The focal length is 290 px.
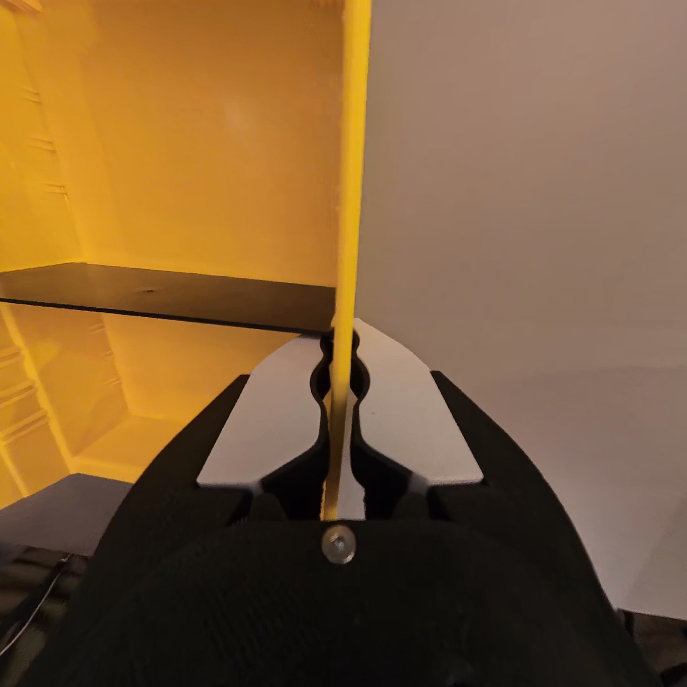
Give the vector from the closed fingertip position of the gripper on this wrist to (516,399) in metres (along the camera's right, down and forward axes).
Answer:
(0.118, 0.045, 0.050)

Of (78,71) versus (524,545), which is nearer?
(524,545)

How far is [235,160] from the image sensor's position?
0.520 feet

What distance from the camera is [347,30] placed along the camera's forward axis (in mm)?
76

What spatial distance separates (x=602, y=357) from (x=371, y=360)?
164 mm

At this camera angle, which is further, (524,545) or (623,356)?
(623,356)

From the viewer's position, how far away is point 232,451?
0.07 metres

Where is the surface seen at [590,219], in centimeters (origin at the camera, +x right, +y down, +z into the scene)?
(12.8, -6.4, 14.9)

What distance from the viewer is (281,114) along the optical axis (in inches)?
5.83

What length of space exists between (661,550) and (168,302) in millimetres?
442

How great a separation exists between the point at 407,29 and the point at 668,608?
531mm

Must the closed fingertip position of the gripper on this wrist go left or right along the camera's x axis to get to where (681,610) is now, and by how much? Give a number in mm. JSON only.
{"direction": "right", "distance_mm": 339}

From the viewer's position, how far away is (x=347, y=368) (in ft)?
0.35

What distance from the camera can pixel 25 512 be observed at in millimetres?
349

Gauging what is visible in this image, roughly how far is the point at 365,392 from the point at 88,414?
22.9 centimetres

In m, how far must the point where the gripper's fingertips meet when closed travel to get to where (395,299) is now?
0.05

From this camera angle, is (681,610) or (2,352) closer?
(2,352)

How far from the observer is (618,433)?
0.631 ft

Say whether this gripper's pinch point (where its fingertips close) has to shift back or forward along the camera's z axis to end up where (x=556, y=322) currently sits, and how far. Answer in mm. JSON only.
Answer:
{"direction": "forward", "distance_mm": 26}

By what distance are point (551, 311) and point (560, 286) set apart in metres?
0.01

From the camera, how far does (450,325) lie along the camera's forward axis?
18.3 centimetres

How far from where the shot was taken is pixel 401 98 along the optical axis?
14.2 centimetres

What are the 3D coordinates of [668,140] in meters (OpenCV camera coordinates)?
(0.150, -0.094, 0.133)

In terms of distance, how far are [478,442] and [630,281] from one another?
0.525ft

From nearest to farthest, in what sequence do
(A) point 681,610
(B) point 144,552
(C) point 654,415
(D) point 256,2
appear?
(B) point 144,552
(D) point 256,2
(C) point 654,415
(A) point 681,610

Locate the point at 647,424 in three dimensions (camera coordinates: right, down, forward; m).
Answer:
(0.197, 0.053, 0.187)

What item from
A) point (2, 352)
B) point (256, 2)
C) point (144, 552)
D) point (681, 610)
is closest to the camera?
point (144, 552)
